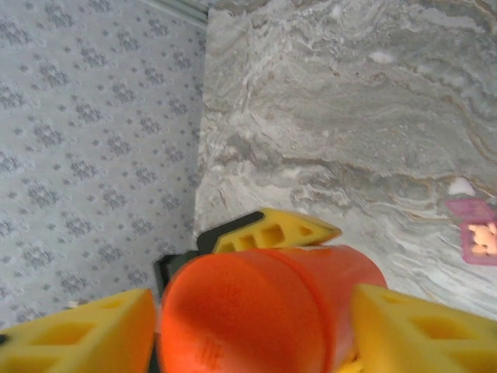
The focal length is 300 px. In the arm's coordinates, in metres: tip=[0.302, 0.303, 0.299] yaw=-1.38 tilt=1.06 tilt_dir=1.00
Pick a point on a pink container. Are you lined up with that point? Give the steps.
Pink container: pixel (474, 210)
Where the gripper would land if lowered straight down: (253, 301)
Offset right in the image ≈ -0.014 m (measured parallel to the ground, though from here the point appears right of the landing spot)
Offset up in the image ≈ 0.045 m
Image right, in the arm's axes = (cos(yaw), sin(yaw)) = (cos(-1.38), sin(-1.38)) = (0.190, -0.982)
Image up, in the arm's axes = (-sin(yaw), cos(yaw)) = (0.982, 0.190)
Move = offset right × image right + offset up × image up = -0.014 × (0.190, -0.982) + 0.045 × (0.982, 0.190) = (0.042, 0.022) m
Target = tip + move = (0.302, 0.303) + (0.042, 0.022) = (0.344, 0.325) m
Distance to move = √(0.042² + 0.022²) = 0.047 m
Lined up (within 0.02 m)? 0.047 ≥ 0.02, so no
